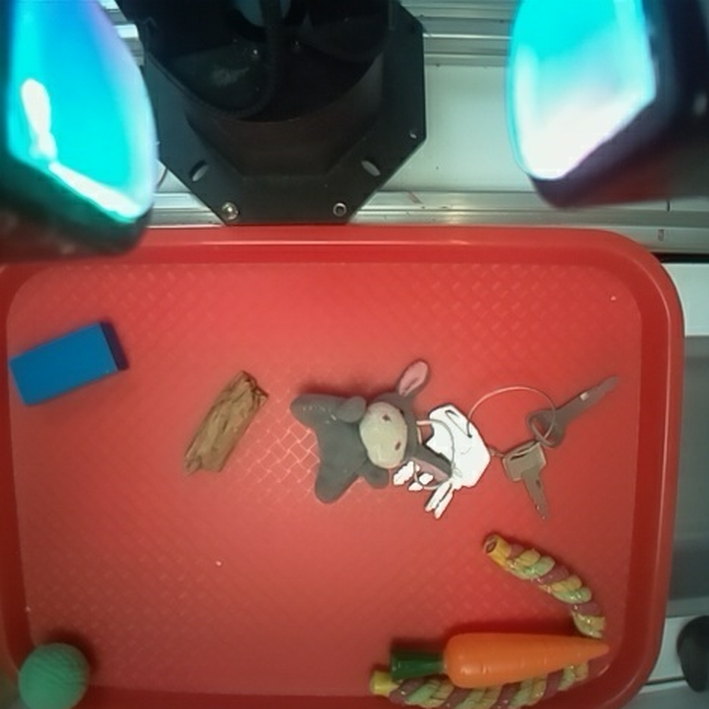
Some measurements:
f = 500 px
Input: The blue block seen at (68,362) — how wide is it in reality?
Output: 3 centimetres
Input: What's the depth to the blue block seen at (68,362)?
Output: 28 centimetres
